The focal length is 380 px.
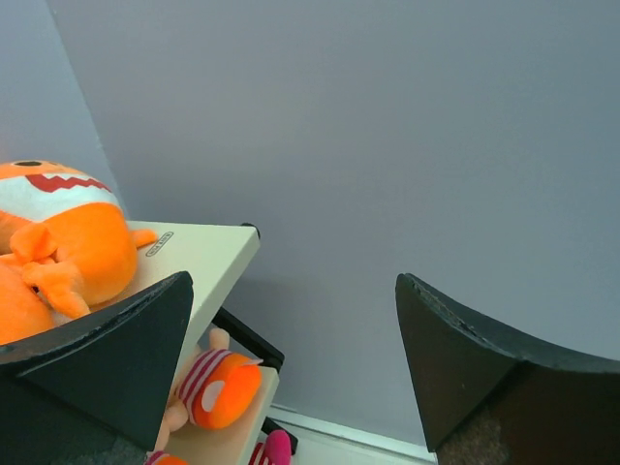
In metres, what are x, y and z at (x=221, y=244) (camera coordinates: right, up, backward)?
(-0.082, -0.007, -0.360)

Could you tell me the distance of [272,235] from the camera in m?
0.487

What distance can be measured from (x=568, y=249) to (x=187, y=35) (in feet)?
1.431

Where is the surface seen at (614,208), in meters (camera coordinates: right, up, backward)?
(0.280, 0.026, -0.343)

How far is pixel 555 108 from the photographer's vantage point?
316 mm

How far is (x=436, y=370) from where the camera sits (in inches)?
4.12

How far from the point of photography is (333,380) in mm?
609

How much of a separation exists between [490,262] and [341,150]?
0.660 ft

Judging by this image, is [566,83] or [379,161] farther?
[379,161]

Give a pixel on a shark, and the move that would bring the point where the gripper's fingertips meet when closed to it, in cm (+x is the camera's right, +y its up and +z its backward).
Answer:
(68,232), offset (-17.8, 2.1, -13.9)

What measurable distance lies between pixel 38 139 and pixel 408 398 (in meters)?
0.592

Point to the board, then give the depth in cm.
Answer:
(208, 257), 34.4 cm

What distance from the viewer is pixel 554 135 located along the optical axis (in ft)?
1.070

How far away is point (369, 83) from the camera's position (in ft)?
1.149

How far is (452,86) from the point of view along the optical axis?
1.083ft

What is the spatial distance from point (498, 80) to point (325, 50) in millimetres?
151

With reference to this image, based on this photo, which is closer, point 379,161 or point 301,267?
point 379,161

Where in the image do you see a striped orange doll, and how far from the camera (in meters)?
(218, 387), 0.378 meters

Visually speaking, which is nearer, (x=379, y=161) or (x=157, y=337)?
(x=157, y=337)

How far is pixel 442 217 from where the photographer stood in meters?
0.400
